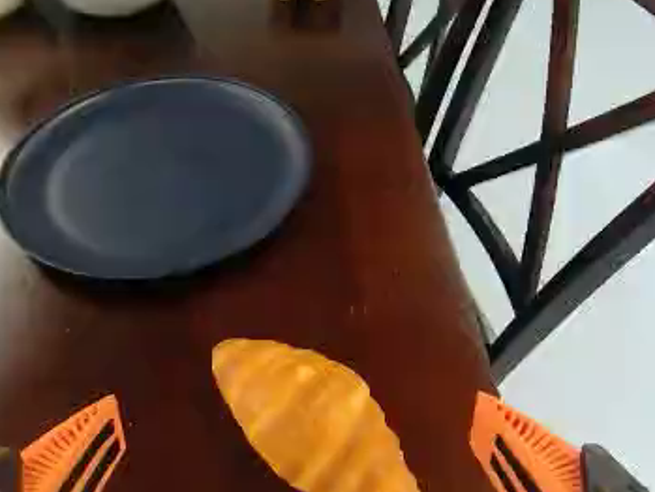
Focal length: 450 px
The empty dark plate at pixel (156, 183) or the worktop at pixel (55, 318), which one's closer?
the worktop
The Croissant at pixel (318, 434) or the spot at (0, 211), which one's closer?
the Croissant at pixel (318, 434)
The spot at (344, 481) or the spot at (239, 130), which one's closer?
the spot at (344, 481)
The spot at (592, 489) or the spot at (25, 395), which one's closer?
the spot at (592, 489)
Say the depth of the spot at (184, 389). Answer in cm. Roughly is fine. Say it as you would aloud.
twenty-six centimetres
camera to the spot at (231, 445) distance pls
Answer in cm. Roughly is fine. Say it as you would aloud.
twenty-four centimetres
